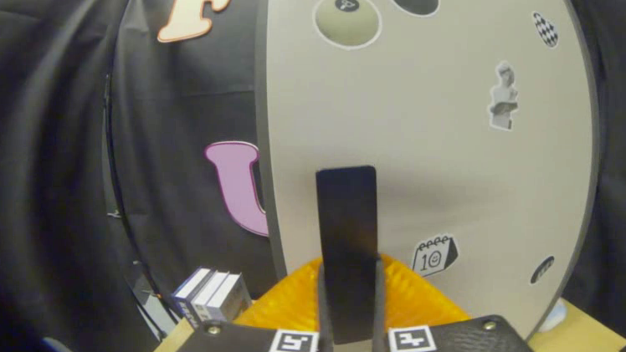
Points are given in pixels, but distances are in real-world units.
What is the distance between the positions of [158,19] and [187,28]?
134 millimetres

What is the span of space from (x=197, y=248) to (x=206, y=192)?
7.62 inches

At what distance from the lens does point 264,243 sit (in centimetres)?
69.1

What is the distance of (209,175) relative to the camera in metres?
0.66

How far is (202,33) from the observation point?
23.31 inches

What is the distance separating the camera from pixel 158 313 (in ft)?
2.35

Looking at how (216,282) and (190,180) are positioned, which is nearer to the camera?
(216,282)

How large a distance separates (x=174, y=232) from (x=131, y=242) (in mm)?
167

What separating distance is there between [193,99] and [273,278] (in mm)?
582

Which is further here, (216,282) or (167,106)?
(167,106)

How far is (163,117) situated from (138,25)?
14.83 inches

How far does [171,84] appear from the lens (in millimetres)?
628

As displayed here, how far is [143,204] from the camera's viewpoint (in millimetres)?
669

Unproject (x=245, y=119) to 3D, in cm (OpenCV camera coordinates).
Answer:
(-16.4, -15.1, 63.0)

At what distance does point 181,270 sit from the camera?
28.15 inches

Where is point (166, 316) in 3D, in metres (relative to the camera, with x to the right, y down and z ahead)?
(-0.530, 0.571, 0.735)

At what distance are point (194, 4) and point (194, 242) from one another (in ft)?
2.48

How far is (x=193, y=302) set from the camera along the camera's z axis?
44.8 centimetres

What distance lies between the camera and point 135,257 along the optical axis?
2.237ft

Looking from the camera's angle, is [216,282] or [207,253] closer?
[216,282]

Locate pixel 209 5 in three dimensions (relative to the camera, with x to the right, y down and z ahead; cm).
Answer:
(-30.8, -51.5, 57.3)
